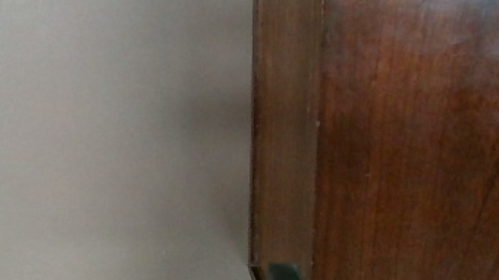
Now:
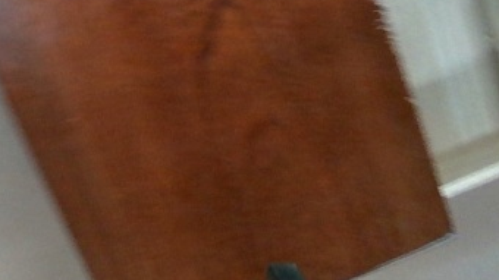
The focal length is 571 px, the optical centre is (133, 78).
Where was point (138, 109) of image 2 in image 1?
[426, 186]
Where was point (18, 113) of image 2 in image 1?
[322, 151]
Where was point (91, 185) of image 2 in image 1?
[352, 237]
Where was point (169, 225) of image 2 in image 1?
out of view
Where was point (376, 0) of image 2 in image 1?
out of view
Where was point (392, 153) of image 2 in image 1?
out of view
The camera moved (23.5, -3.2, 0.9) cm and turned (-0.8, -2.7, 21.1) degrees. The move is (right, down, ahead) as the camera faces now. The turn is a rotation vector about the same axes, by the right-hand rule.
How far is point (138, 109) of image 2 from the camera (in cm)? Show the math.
In image 1: (426, 186)
Lens distortion: small
Without the rotation = (426, 186) rotated by (0.8, 2.7, -21.1) degrees = (478, 60)
Shift in x = 478 − 138 = 340 px
Pixels from centre = 478 − 133 = 345 px
Depth = (focal length × move right − pixels from centre × move ahead) / shift = (571 × 23.5 − 345 × 0.9) / 340 = (13418.5 − 310.5) / 340 = 13108 / 340 = 38.6 cm
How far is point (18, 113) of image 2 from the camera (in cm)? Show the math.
In image 1: (322, 151)
Lens distortion: small
Without the rotation = (322, 151) rotated by (0.8, 2.7, -21.1) degrees = (364, 65)
Shift in x = 364 − 18 = 346 px
Pixels from centre = 364 − 133 = 231 px
Depth = (focal length × move right − pixels from centre × move ahead) / shift = (571 × 23.5 − 231 × 0.9) / 346 = (13418.5 − 207.9) / 346 = 13210.6 / 346 = 38.2 cm
